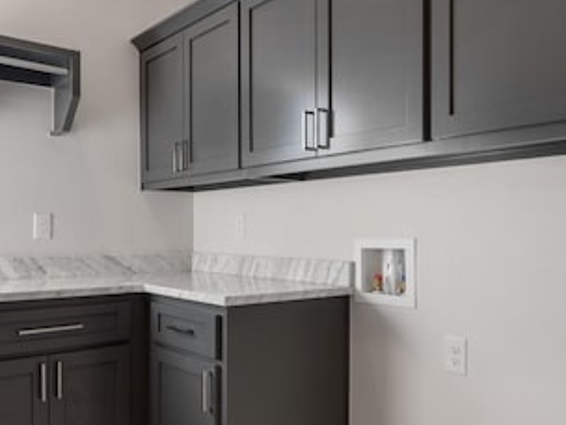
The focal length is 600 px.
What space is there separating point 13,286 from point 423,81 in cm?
180

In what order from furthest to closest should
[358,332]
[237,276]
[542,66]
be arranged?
[237,276], [358,332], [542,66]

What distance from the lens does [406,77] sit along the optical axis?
1871 mm

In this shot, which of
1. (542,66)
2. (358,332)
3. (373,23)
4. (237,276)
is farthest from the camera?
(237,276)

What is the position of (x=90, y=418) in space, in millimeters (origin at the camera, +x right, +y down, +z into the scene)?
(-793, 846, 2421)

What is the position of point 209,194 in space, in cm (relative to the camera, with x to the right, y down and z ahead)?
(-42, -10, 336)

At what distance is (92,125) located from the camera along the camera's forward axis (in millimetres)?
3091

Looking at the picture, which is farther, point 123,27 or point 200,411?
point 123,27

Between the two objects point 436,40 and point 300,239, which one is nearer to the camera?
point 436,40

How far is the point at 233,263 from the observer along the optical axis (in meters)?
3.11

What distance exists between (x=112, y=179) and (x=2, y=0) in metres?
0.99

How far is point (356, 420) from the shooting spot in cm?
245

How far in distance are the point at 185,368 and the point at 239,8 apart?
59.2 inches

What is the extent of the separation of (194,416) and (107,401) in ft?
1.48

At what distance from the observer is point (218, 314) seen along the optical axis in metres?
2.11

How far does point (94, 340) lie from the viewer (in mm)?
2425

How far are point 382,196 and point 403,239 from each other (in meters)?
0.20

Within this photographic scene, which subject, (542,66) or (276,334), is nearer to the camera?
(542,66)

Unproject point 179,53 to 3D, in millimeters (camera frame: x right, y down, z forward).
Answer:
(-512, -781, 2945)

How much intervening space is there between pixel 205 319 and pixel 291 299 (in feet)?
1.09

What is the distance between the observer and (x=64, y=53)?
2765mm

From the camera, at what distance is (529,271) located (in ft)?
6.15

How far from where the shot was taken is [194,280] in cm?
279
